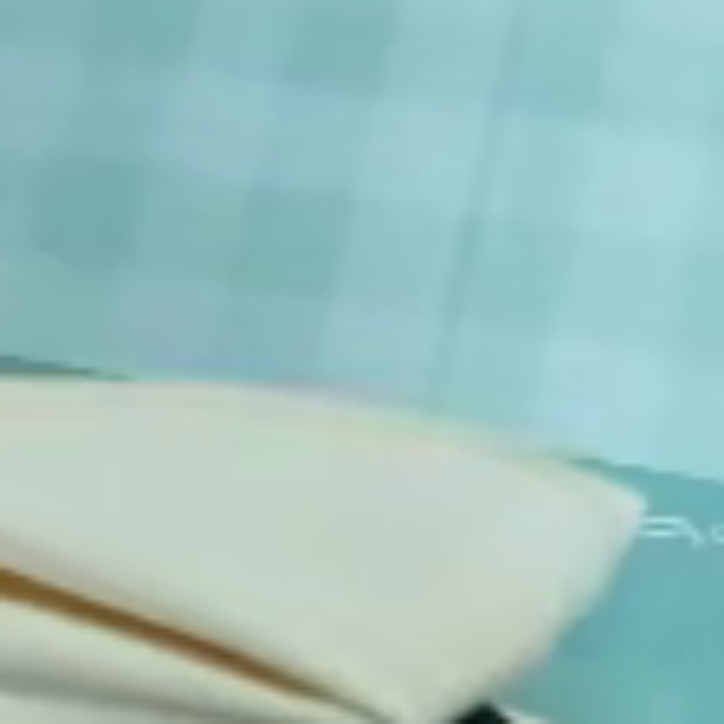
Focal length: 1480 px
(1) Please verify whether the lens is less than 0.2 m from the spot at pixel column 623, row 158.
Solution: No.
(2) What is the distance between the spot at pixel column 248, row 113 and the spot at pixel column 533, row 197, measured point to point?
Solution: 0.111 m.
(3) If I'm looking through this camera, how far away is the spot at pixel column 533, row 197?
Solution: 0.517 m.
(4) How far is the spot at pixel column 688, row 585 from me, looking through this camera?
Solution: 0.466 m.
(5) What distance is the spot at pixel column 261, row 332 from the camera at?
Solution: 0.525 m.
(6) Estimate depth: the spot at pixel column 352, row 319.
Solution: 0.518 m.
